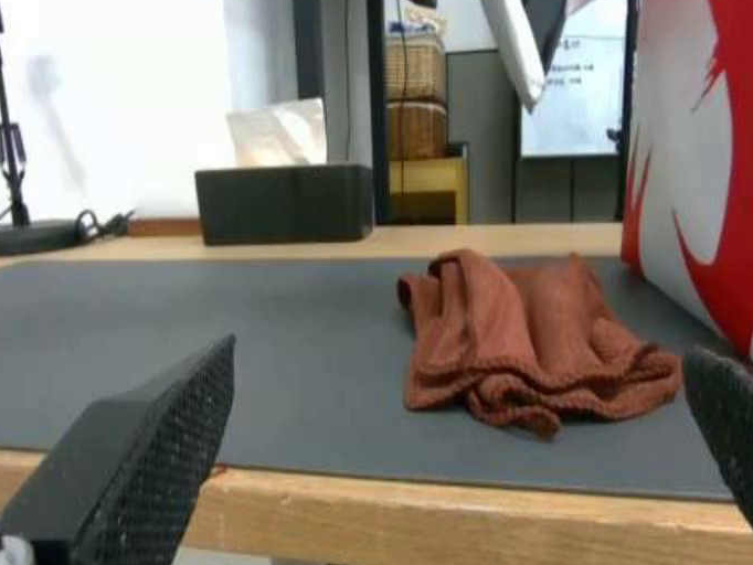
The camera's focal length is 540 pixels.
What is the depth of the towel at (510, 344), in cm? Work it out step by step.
Real span ≈ 12.5 cm
Endpoints: (417, 341), (659, 349)
Apparent span = √((659 - 417)² + (349 - 341)²) = 242 px
Distance = focal length × real span / apparent span = 540 × 12.5 / 242 = 27.9 cm
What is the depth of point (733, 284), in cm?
29.1
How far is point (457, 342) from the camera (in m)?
0.285
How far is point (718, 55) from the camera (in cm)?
29.1
